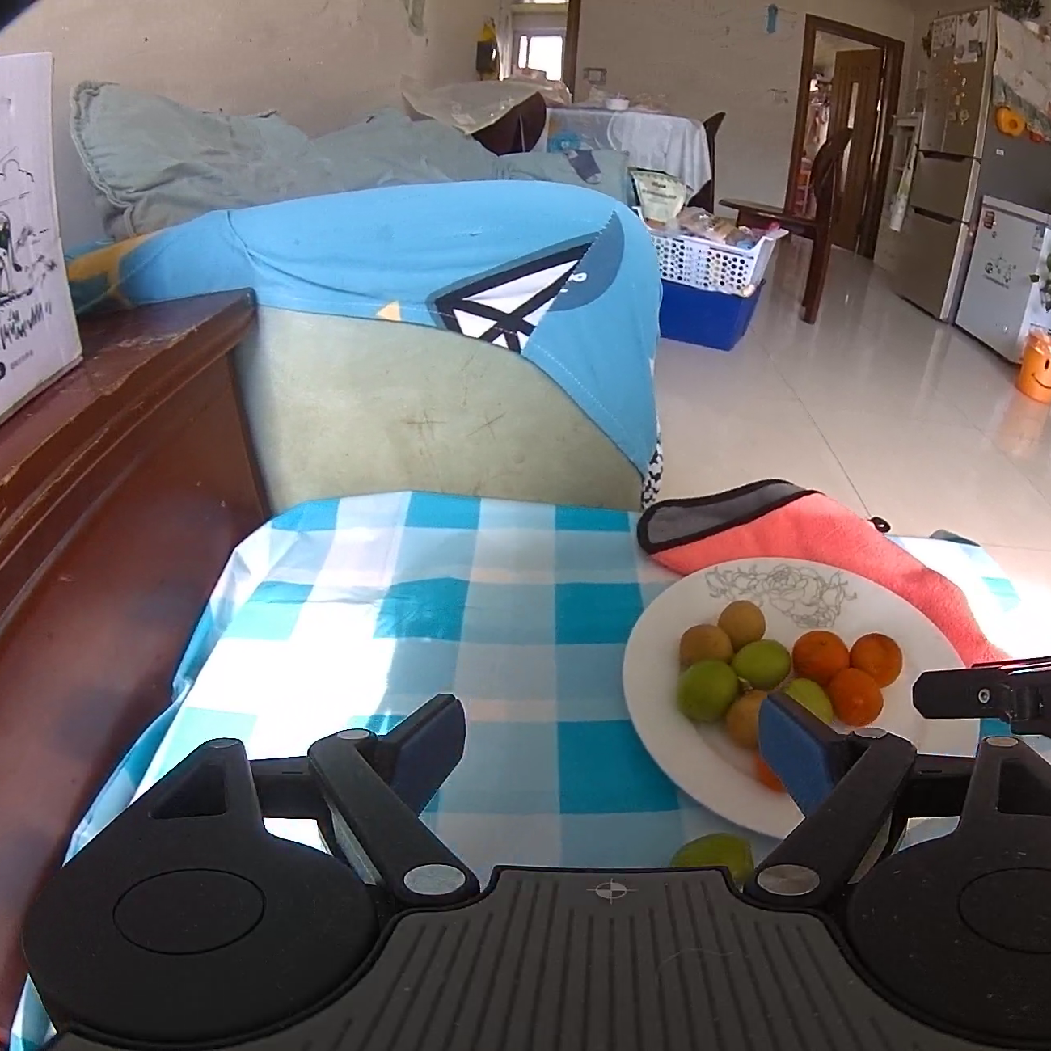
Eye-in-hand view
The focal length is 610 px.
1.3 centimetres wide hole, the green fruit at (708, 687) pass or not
Nope.
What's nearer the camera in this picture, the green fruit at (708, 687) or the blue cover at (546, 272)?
The green fruit is the nearer one.
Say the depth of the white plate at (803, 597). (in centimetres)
Roughly 37.7 centimetres.
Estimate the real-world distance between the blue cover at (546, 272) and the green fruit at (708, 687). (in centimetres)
roughly 27.5 centimetres
